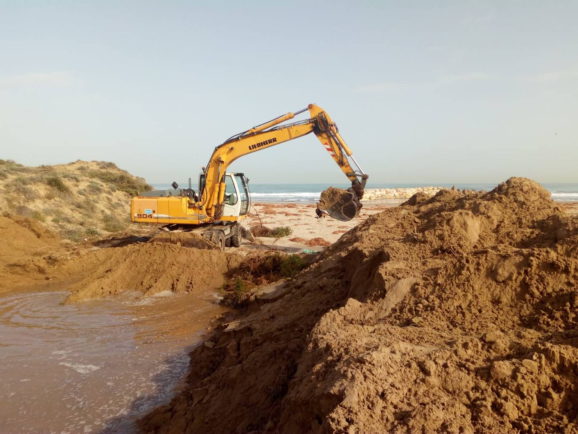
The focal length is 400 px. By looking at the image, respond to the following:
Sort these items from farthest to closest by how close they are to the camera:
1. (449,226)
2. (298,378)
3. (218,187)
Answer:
(218,187) → (449,226) → (298,378)

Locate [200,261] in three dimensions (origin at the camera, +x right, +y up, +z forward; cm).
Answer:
(-230, -116, 1036)

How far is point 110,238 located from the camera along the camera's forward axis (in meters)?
16.1

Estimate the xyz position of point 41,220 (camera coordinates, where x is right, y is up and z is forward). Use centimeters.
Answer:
(-1099, -17, 1772)

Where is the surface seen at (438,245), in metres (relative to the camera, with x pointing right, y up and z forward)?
(1.93, -0.36, 5.14)

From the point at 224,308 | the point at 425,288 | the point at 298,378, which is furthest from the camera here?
the point at 224,308

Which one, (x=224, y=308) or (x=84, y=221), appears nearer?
(x=224, y=308)

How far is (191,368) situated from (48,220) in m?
15.8

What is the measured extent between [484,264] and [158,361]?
4658 millimetres

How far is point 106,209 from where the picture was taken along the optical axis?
22109 millimetres

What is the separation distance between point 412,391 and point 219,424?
194 cm

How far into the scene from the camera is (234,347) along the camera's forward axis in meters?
5.22

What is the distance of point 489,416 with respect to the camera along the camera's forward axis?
7.93ft

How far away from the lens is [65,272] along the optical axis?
446 inches

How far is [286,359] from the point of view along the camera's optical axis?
3.97 metres

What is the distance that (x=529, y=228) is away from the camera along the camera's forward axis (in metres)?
5.02

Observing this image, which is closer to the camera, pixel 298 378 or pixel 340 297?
pixel 298 378

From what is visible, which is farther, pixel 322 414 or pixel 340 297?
pixel 340 297

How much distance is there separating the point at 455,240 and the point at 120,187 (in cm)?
2476

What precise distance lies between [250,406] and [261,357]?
0.70m

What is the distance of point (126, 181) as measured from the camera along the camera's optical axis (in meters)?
27.1

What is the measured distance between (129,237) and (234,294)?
9.12 metres

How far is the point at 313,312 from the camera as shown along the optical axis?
17.4ft
